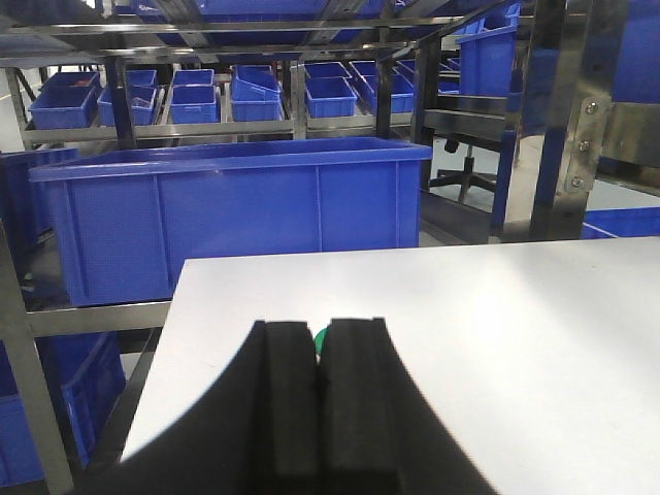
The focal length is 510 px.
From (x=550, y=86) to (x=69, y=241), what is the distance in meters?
0.599

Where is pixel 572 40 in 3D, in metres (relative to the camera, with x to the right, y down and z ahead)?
(0.304, -0.218, 0.609)

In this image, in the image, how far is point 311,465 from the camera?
0.252 ft

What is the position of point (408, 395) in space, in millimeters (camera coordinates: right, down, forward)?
(16, 29, 88)

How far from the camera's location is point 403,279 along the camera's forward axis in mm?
562

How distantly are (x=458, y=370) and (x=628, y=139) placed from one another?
407 mm

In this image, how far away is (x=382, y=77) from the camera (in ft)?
4.281

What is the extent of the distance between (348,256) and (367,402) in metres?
0.533

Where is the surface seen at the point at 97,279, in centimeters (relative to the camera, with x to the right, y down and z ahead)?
(-26.4, 6.7, 62.0)

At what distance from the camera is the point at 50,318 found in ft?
2.083

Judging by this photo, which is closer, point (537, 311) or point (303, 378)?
point (303, 378)

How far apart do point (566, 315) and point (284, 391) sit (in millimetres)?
470

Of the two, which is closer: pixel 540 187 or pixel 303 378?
pixel 303 378

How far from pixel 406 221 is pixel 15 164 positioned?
0.624 meters

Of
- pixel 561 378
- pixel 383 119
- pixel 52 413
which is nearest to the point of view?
pixel 561 378

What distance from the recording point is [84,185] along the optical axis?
58.3 centimetres

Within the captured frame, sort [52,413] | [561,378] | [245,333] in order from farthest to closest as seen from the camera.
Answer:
1. [52,413]
2. [245,333]
3. [561,378]

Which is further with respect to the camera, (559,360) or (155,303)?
(155,303)

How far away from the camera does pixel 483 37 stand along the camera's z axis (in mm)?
1199

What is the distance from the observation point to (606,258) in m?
0.602

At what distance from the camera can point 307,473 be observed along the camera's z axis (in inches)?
2.98

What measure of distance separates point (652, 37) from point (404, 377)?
0.780 m

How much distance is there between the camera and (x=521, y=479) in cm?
31.8
